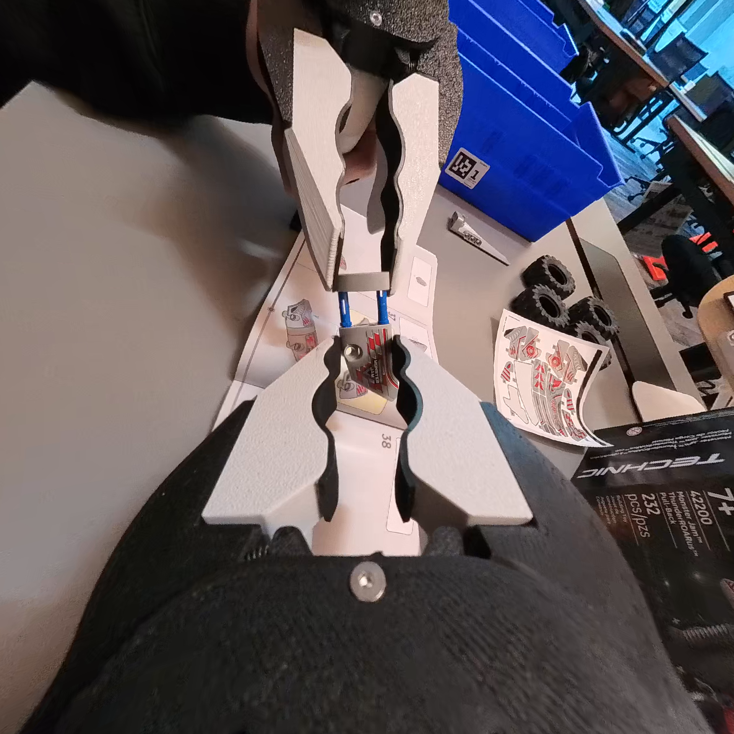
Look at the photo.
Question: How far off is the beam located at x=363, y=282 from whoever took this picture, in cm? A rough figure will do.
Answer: 14 centimeters

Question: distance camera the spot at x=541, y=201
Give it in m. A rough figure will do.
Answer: 0.36 meters

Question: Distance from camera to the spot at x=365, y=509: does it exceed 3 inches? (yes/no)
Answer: yes

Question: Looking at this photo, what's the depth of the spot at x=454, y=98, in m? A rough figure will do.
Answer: 0.15 meters

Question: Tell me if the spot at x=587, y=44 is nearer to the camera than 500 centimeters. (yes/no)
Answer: yes

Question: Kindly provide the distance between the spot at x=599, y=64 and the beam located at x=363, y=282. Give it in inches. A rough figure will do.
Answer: 176 inches

